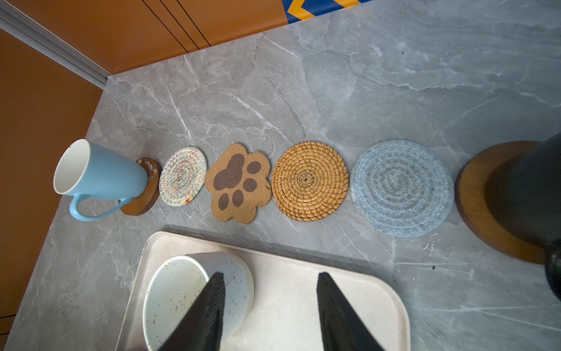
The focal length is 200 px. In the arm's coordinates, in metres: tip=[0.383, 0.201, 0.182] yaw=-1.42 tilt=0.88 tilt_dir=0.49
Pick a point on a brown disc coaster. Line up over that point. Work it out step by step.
Brown disc coaster: pixel (310, 176)
Going straight down, the gripper lands at: (323, 260)
Error right in the picture: about -0.008 m
Error up in the picture: about 0.100 m
Picture right, in the arm's axes = (cos(yaw), sin(yaw)) = (cos(-1.42), sin(-1.42)) = (0.150, -0.989)
Picture up, in the arm's axes = (-sin(yaw), cos(yaw)) = (0.989, 0.150)
Move = error right * picture right + error up * picture up = -0.008 * (0.150, -0.989) + 0.100 * (0.989, 0.150) = (0.098, 0.023) m
Goal = tip + move = (0.383, 0.201) + (0.098, 0.023) = (0.481, 0.224) m
Length of the move = sqrt(0.098^2 + 0.023^2) = 0.101 m
Already lined up (within 0.02 m)? 0.101 >= 0.02, so no
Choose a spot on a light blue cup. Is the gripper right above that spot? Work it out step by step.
Light blue cup: pixel (94, 172)
Going straight down, the gripper lands at: (323, 260)
Error right in the picture: about -0.311 m
Error up in the picture: about 0.115 m
Picture right, in the arm's axes = (cos(yaw), sin(yaw)) = (cos(-1.42), sin(-1.42)) = (0.150, -0.989)
Picture up, in the arm's axes = (-sin(yaw), cos(yaw)) = (0.989, 0.150)
Move = error right * picture right + error up * picture up = -0.311 * (0.150, -0.989) + 0.115 * (0.989, 0.150) = (0.067, 0.325) m
Goal = tip + move = (0.383, 0.201) + (0.067, 0.325) = (0.450, 0.526) m
Length of the move = sqrt(0.067^2 + 0.325^2) = 0.332 m
Lined up (within 0.02 m)? 0.332 >= 0.02, so no
